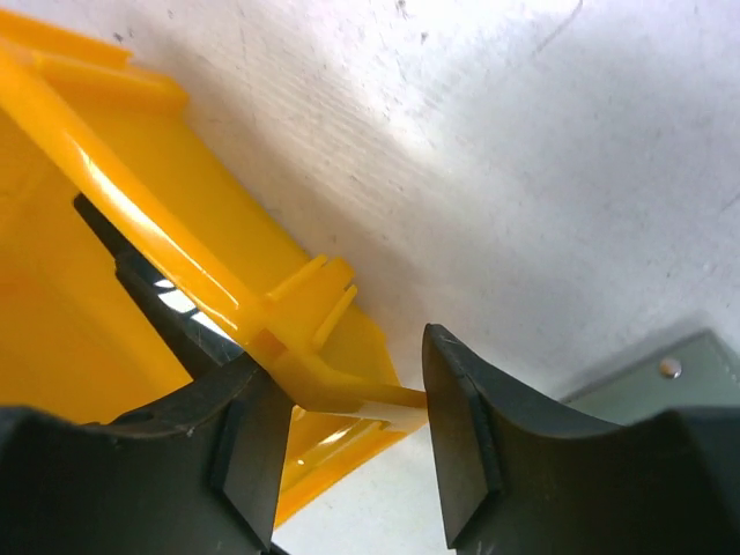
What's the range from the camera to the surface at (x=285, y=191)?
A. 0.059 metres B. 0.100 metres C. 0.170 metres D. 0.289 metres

C.

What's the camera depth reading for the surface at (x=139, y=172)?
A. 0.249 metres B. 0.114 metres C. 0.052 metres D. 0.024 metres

B.

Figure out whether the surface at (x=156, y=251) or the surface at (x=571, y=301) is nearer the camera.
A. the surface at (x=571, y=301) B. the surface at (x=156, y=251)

B.

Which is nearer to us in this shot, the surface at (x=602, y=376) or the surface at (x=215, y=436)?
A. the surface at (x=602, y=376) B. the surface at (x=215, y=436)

B.

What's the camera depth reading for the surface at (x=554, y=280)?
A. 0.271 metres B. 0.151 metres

B.

